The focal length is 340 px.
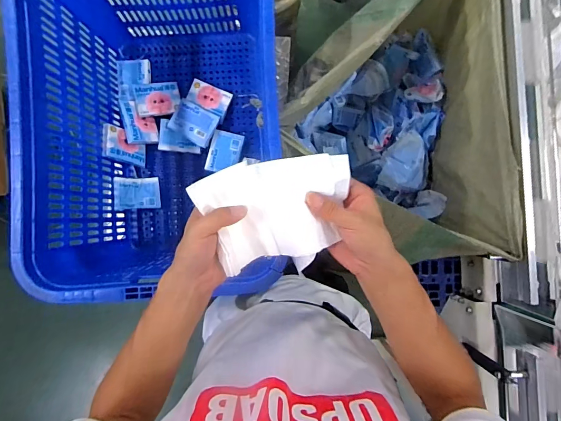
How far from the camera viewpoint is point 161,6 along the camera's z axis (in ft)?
2.988

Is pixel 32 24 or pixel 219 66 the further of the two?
pixel 219 66

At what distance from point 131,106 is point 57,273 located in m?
0.502

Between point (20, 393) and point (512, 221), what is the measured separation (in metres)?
2.640

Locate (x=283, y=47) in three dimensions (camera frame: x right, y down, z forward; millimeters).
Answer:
(10, -497, 1037)

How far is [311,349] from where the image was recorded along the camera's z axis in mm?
436

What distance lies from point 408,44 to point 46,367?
8.372 feet

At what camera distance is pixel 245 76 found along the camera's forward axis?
1.041 m

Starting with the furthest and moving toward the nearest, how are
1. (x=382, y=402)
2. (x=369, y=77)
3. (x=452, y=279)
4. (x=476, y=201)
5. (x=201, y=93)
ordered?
(x=201, y=93) > (x=369, y=77) > (x=452, y=279) > (x=476, y=201) > (x=382, y=402)

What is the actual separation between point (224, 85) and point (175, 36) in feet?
0.723

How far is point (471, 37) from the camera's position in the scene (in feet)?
2.290

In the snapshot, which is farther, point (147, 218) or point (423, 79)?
point (147, 218)

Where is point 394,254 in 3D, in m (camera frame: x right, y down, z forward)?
(0.129, 0.049, 0.386)

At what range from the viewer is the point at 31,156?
2.196 ft

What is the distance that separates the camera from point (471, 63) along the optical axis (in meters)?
0.702

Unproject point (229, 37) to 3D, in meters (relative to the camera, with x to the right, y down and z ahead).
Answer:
(-0.158, -0.536, 1.056)

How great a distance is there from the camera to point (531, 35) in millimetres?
719

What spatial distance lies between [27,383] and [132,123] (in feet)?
6.553

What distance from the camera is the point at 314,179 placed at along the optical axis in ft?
1.273

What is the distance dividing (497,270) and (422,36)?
607mm

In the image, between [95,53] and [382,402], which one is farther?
[95,53]

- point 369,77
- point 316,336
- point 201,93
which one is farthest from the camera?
point 201,93

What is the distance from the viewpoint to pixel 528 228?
583 millimetres
